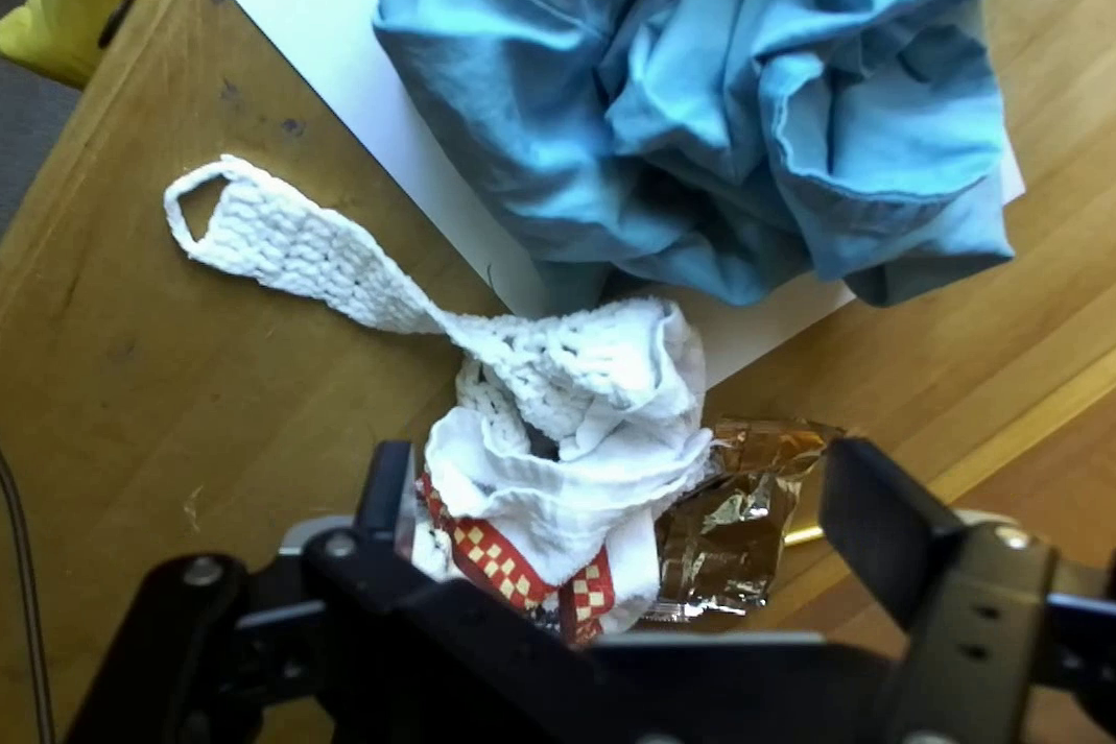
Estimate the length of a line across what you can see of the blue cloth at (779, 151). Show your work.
Actual size ≈ 17.2 cm
Edge pixels: (443, 151), (1011, 151)
Apparent size = 1011 - 443 = 568 px
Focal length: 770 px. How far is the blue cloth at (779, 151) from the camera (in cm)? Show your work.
Depth = focal length × actual size / apparent size = 770 × 17.2 / 568 = 23.3 cm
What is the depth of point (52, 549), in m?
0.41
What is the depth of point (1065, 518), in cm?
45.3
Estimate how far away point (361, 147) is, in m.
0.30
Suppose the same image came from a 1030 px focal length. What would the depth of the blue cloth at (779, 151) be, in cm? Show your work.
Depth = focal length × actual size / apparent size = 1030 × 17.2 / 568 = 31.2 cm
